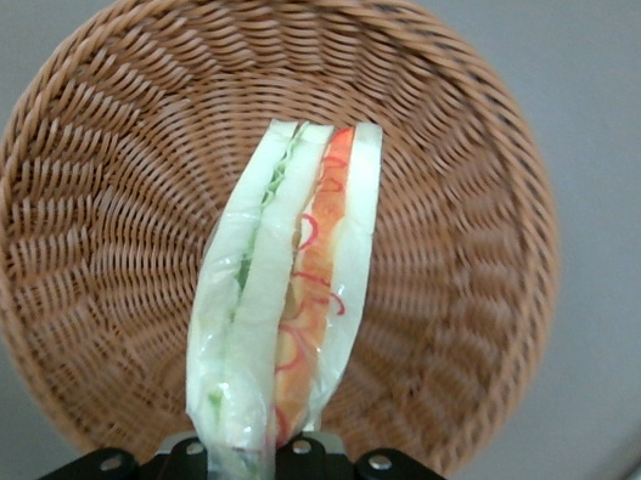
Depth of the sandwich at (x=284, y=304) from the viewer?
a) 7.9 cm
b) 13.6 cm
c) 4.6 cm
b

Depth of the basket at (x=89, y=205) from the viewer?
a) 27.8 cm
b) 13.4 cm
a

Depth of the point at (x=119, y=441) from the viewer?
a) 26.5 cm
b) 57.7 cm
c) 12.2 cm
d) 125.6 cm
a

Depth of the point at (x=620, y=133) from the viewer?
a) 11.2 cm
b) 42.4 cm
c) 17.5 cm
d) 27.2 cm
d

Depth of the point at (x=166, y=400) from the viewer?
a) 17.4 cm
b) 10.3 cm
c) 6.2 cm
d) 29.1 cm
d

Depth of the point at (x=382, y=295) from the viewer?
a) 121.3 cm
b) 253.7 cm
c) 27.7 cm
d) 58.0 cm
c

